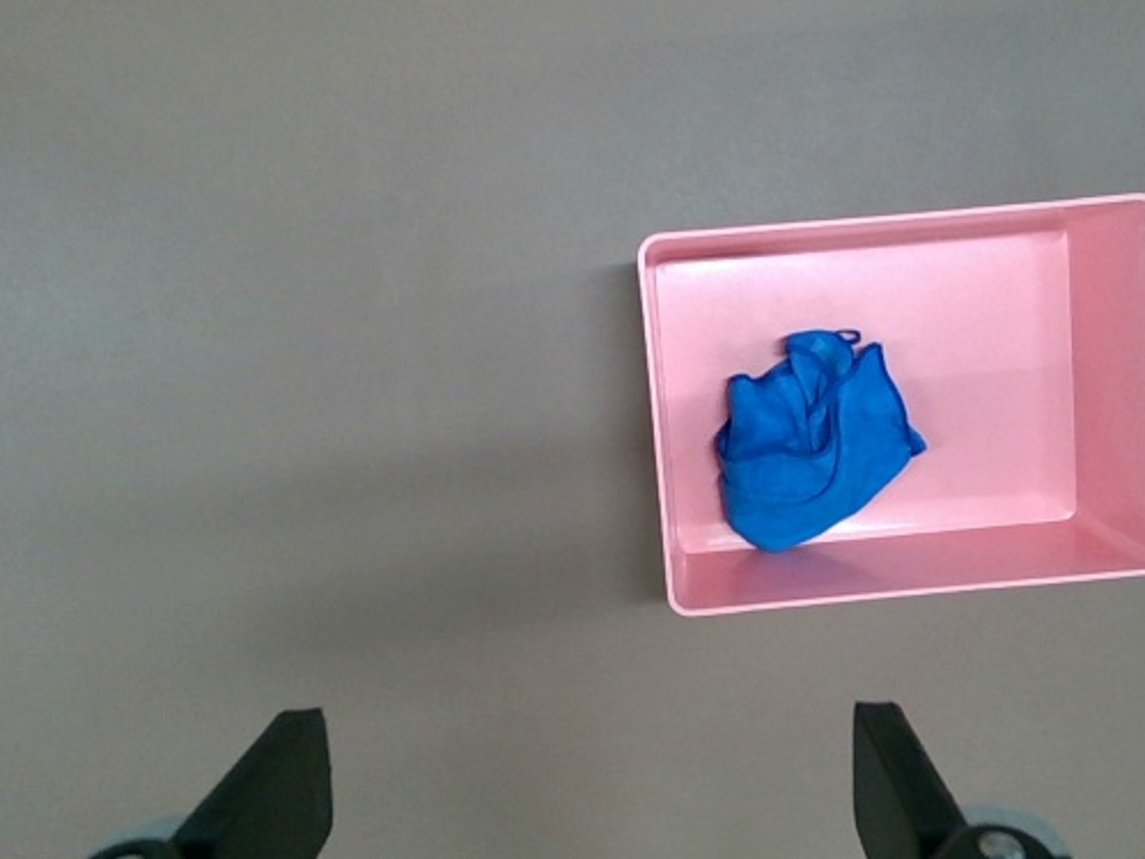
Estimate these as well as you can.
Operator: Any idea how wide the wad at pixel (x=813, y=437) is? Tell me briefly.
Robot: I'd put it at 13.6 cm.
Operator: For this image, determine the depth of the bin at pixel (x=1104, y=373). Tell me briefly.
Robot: Depth: 61.2 cm.
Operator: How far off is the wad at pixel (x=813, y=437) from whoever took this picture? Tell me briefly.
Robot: 62.6 cm from the camera.
